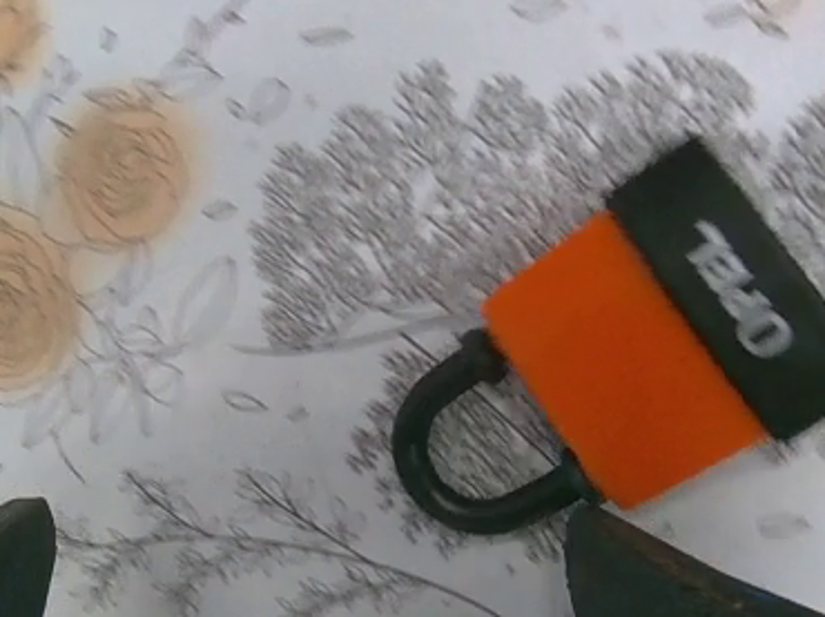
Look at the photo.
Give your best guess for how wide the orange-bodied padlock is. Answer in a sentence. I'd put it at 40 mm.
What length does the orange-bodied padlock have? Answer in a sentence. It's about 73 mm long.
